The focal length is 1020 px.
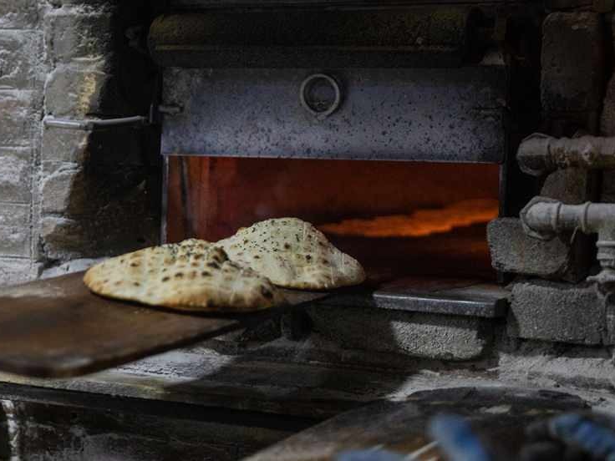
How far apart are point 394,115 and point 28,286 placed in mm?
1099

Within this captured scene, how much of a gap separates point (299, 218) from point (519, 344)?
90 centimetres

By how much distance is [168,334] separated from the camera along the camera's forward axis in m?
2.01

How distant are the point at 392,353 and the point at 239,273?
589 millimetres

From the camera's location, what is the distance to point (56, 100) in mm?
3077

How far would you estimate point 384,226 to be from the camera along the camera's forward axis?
127 inches

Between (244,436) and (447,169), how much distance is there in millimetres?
1102

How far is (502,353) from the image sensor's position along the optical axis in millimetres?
2658

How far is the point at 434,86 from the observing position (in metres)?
2.79

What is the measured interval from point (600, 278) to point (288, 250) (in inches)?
32.3

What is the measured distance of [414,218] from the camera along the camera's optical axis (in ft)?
10.7

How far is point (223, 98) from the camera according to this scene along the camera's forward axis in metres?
3.04

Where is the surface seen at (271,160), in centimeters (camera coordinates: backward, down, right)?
(-328, -22, -11)

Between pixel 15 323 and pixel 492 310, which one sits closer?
pixel 15 323

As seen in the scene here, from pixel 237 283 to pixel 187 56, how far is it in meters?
0.88

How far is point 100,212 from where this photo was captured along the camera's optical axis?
310 cm

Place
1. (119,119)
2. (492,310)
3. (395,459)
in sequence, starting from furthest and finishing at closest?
(119,119) > (492,310) > (395,459)

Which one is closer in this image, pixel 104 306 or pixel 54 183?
pixel 104 306

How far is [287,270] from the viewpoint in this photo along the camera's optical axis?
2631mm

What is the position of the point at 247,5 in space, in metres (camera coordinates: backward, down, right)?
(-3.00, -0.66, -0.18)

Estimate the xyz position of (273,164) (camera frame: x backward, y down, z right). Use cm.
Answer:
(-327, -21, -11)

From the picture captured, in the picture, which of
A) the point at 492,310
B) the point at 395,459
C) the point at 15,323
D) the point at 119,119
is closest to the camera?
the point at 395,459

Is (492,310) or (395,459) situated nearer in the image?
(395,459)
